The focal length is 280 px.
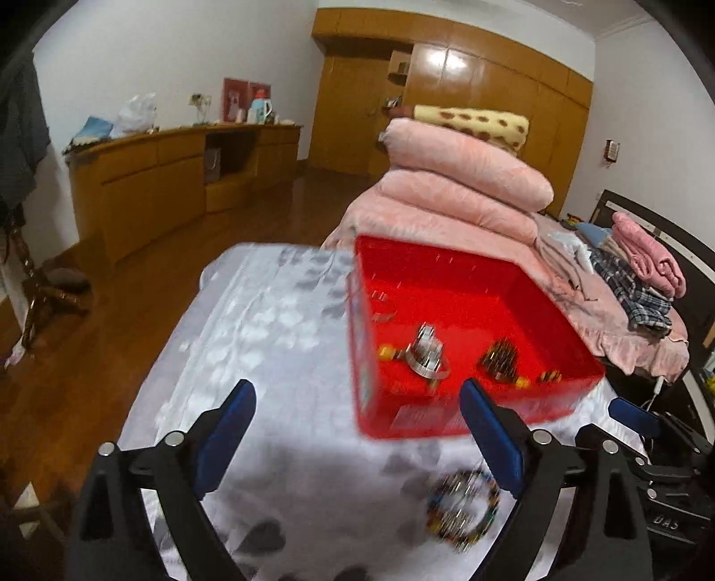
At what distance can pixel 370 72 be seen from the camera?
2668 mm

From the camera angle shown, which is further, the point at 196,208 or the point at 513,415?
the point at 196,208

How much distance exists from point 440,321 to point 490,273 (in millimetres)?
122

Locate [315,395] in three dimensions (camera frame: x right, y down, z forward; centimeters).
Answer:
(-3.4, 7.3, 21.0)

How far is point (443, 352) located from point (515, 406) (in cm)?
11.2

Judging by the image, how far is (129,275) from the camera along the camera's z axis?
3.342ft

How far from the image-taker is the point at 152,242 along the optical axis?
123.5 centimetres

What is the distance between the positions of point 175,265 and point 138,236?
0.310 meters

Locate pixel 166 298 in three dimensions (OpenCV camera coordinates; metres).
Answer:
(-0.817, -0.026, 0.966)

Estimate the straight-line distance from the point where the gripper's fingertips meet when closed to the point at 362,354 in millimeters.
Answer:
76

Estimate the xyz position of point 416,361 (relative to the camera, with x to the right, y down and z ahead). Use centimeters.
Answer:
(5.2, 5.1, 23.9)

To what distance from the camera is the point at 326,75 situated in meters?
2.831

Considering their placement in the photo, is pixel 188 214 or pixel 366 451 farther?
pixel 188 214

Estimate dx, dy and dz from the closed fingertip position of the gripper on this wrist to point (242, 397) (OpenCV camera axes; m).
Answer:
(-0.044, 0.001, -0.035)

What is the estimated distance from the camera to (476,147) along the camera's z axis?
2.478ft

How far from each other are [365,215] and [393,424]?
0.697 meters

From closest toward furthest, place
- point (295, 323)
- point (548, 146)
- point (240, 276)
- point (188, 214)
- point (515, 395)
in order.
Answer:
point (515, 395) → point (295, 323) → point (240, 276) → point (188, 214) → point (548, 146)

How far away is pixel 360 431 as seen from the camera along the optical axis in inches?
7.32

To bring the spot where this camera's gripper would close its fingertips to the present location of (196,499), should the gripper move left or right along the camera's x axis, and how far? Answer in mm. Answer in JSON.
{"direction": "left", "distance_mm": 38}

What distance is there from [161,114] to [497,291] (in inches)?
84.25

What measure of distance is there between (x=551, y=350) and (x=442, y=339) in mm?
147

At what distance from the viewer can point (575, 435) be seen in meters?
0.198

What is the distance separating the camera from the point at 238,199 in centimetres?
179.2

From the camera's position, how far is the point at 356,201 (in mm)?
858

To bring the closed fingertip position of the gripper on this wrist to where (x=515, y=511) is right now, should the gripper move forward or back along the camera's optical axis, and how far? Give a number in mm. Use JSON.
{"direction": "back", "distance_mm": 89}

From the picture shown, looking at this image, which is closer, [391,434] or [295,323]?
[391,434]

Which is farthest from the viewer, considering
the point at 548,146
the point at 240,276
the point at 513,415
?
the point at 548,146
